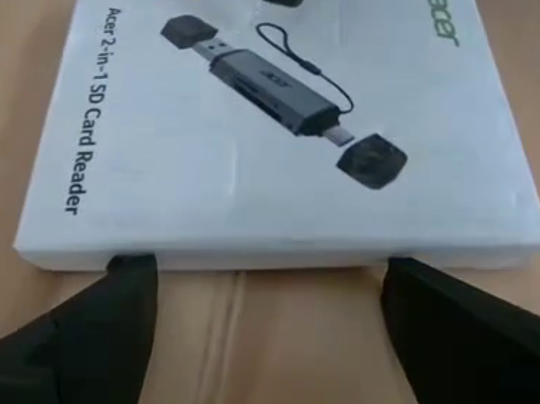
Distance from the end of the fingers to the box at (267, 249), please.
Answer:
1.1 cm.
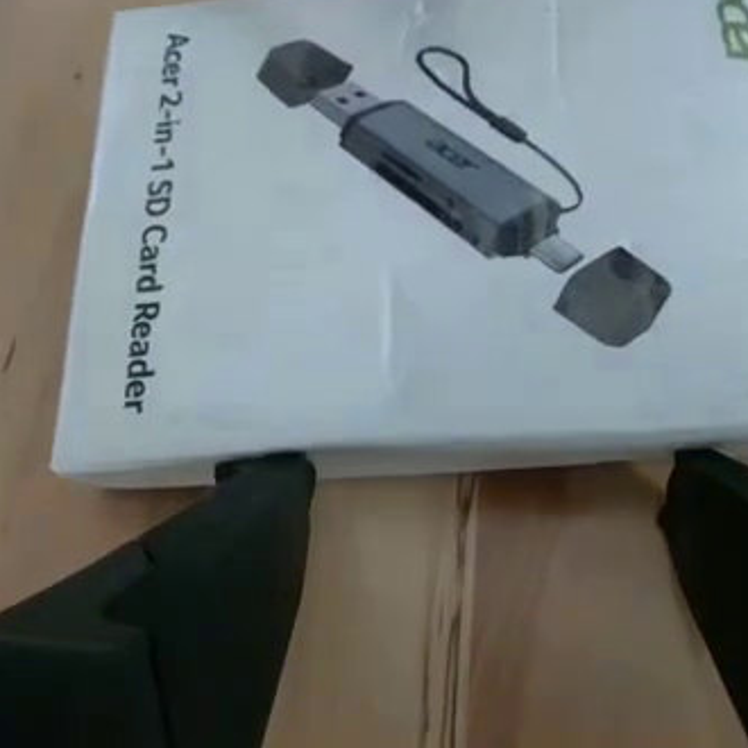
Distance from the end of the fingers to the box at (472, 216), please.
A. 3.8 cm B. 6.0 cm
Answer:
A.
